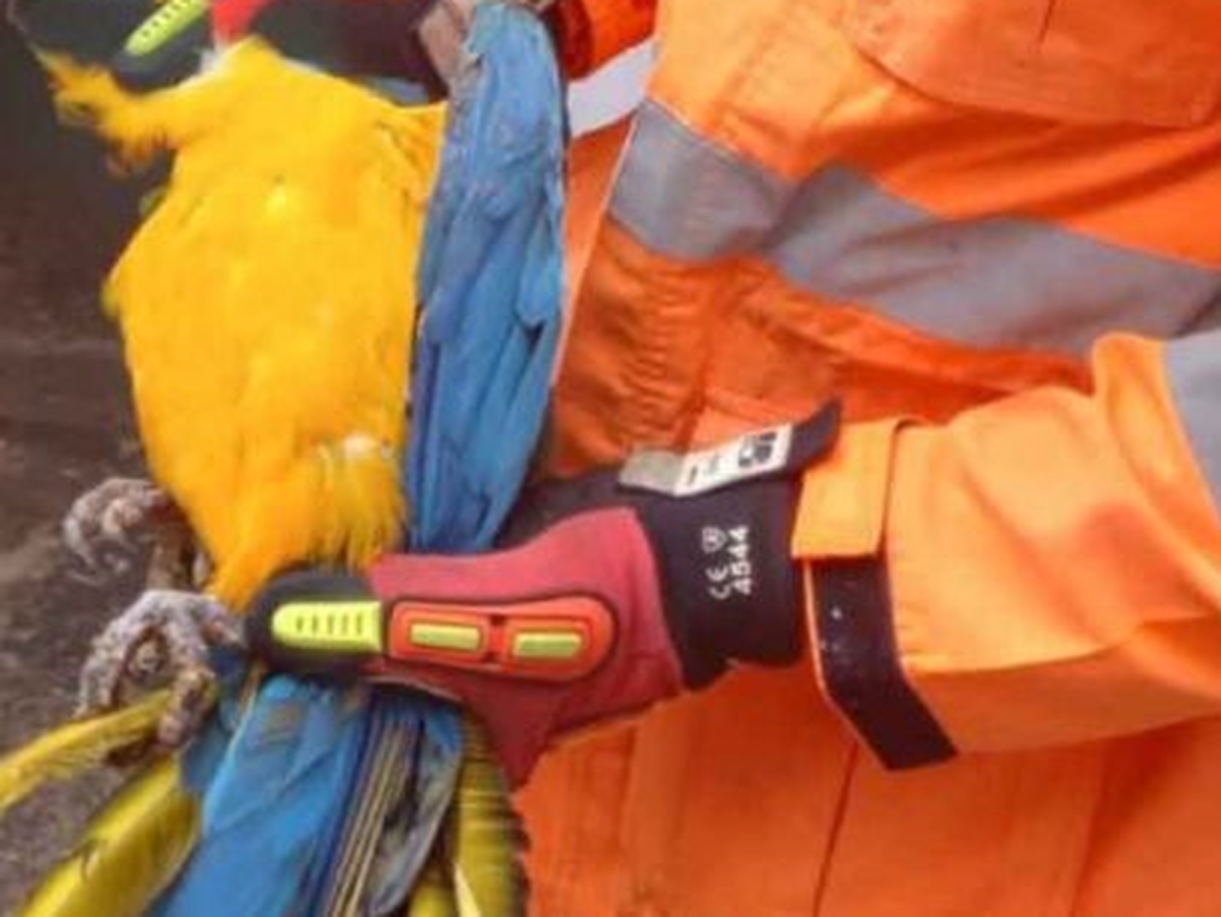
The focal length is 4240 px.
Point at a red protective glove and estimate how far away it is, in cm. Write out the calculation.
Position in the image: (576, 593)
Edges: (272, 665), (790, 540)
Size in pixels = √((790 − 272)² + (665 − 540)²) = 533 px
Physical size ≈ 19.0 cm
Distance from the camera = focal length × physical size / size in pixels = 4240 × 19.0 / 533 = 151.1 cm
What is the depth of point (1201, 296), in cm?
154.4
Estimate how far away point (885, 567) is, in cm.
148.6
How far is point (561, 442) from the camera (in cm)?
164.2
